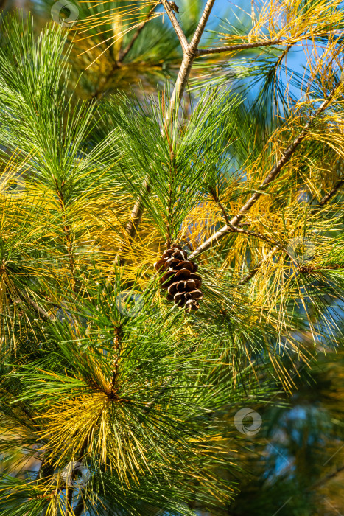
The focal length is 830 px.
Input: I'd like to know the distance between the thin twig at (264,182) and the brown pine cone at (180,278).
Output: About 25.9 cm.
Input: From end to end, how long is the brown pine cone?
Output: About 6.6 cm.
Input: The brown pine cone — how wide is it in reality?
Output: About 3.9 cm.
Input: Which of these is closer to the viewer: the thin twig at (264,182) or the brown pine cone?
Output: The brown pine cone.
Input: teleop here, will the thin twig at (264,182) fit between the pads at 2 cm open? True or false?
Output: True.
